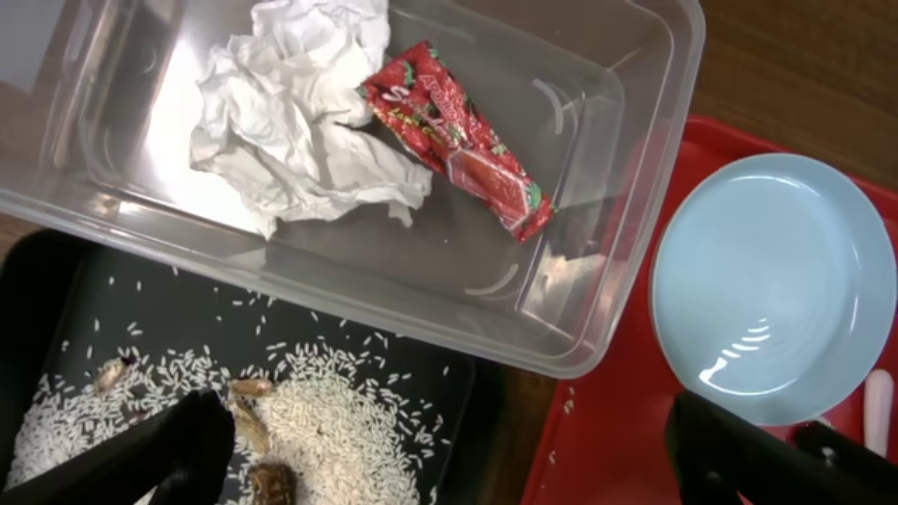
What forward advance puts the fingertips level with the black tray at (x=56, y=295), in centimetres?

~14.9 cm

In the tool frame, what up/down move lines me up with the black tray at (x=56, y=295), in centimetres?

down 6.2 cm

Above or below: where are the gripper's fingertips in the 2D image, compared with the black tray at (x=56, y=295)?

below

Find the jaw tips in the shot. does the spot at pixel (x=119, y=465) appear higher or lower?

lower

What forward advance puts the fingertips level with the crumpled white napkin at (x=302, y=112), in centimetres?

~17.8 cm

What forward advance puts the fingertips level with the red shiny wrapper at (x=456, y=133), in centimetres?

~20.9 cm

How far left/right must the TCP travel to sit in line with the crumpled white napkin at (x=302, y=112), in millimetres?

left 78 mm

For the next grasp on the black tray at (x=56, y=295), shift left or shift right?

left

